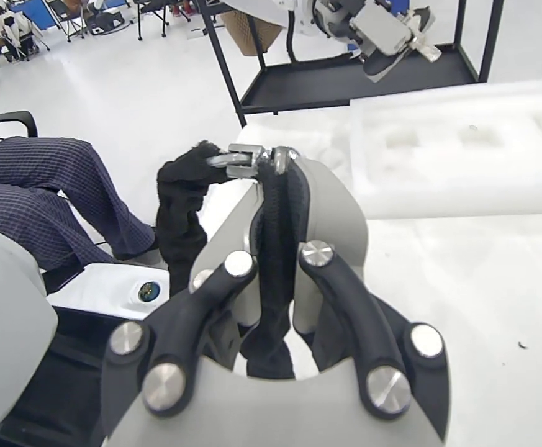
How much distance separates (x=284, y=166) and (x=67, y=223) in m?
0.93

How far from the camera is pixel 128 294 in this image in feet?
2.25

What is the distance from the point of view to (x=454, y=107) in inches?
14.63

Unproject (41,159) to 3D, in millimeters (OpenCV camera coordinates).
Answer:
(-679, -186, 856)

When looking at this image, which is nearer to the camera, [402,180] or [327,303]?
[327,303]

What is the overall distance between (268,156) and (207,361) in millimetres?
70

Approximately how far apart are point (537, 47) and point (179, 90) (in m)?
2.53

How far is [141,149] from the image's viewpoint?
188.2 centimetres

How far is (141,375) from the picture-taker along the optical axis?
0.224ft

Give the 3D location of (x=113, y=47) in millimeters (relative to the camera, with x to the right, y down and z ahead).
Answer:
(-2112, -2300, 3647)

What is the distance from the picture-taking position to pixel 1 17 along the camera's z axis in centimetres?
359.5

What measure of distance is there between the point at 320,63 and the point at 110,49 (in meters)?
3.73

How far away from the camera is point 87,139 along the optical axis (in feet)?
7.00

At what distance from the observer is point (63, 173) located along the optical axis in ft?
2.84

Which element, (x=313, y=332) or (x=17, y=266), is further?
(x=17, y=266)

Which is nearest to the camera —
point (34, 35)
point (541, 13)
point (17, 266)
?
point (17, 266)

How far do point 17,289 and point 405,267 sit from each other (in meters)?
0.41

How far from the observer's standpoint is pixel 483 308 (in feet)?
0.85

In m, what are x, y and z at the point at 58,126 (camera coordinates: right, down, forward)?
(-1.784, -0.794, 2.391)

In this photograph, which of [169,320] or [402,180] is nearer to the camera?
[169,320]

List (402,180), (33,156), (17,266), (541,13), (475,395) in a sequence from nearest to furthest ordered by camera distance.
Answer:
(475,395)
(402,180)
(17,266)
(33,156)
(541,13)

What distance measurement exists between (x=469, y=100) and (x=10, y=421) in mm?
957

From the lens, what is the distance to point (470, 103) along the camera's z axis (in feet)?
1.20
